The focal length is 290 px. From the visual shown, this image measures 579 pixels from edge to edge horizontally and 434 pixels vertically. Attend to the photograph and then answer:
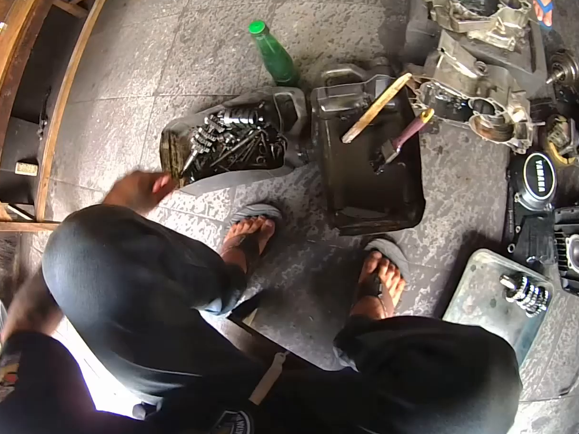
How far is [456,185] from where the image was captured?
0.534m

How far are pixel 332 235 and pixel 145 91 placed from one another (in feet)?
2.099

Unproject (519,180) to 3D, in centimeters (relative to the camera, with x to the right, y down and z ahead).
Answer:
(49.2, -7.1, 47.4)

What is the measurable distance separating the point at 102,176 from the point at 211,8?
59.6 cm

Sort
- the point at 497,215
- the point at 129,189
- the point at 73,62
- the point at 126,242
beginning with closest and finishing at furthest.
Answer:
the point at 126,242 < the point at 129,189 < the point at 497,215 < the point at 73,62

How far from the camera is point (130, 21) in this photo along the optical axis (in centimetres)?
74.3

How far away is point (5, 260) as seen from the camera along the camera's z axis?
783 millimetres

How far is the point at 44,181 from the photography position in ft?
1.982

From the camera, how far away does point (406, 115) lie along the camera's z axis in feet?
1.804

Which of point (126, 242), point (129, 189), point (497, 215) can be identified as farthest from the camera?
point (497, 215)

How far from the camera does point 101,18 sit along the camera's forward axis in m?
0.778

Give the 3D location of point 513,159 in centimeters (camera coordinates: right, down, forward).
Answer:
(49.0, -11.6, 48.9)

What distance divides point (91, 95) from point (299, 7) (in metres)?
0.722

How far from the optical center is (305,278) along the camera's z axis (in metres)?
0.604

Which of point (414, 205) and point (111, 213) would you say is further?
point (414, 205)

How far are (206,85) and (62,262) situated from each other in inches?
24.28

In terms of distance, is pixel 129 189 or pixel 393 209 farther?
pixel 393 209

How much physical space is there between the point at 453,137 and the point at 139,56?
0.886 meters

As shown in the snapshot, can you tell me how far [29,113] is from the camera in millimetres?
773

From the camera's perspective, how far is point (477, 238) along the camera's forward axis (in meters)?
0.522

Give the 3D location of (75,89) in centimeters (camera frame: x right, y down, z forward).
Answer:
(-76.4, -46.8, 78.2)

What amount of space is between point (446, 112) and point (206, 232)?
1.947ft
